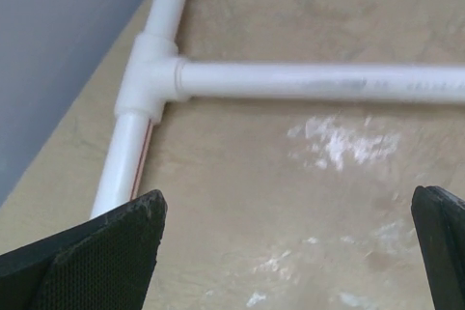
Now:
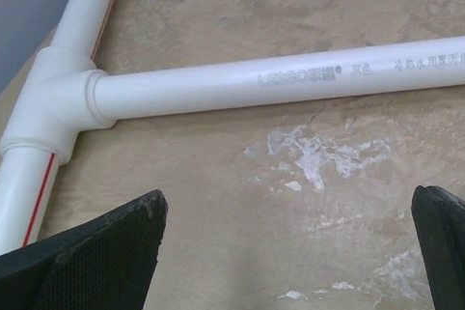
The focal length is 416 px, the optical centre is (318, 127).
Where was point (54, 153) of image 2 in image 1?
[150, 118]
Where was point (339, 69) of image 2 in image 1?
[364, 82]
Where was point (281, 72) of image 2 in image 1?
[320, 79]
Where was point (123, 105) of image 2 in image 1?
[201, 88]
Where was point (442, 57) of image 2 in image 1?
[444, 83]
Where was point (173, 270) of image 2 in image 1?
[232, 213]
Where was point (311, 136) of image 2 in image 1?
[338, 127]
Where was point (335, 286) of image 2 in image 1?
[341, 239]
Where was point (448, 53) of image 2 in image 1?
[449, 81]
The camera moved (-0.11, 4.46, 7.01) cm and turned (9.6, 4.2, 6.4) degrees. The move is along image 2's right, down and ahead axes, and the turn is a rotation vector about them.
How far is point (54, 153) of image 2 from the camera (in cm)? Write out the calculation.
Same point in image 1: (150, 118)
Lens distortion: small
Corrected for the turn = (150, 118) rotated by (-9.6, -4.2, -6.4) degrees = (115, 211)
Shift in x = 115 − 54 = 61 px
Pixels from centre = 115 − 318 = -203 px
Depth = (focal length × move right − pixels from centre × move ahead) ÷ shift = (416 × (-0.11) − (-203) × 7.01) ÷ 61 = (-45.76 − (-1423.03)) ÷ 61 = 1377.27 ÷ 61 = 22.6 cm
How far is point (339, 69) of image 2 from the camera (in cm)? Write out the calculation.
Same point in image 1: (364, 82)
Lens distortion: small
Corrected for the turn = (364, 82) rotated by (-9.6, -4.2, -6.4) degrees = (332, 149)
Shift in y = 149 − 69 = 80 px
Pixels from centre = 149 − 127 = 22 px
Depth = (focal length × move down − pixels from centre × move ahead) ÷ shift = (416 × 4.46 − 22 × 7.01) ÷ 80 = (1855.36 − 154.22) ÷ 80 = 1701.14 ÷ 80 = 21.3 cm
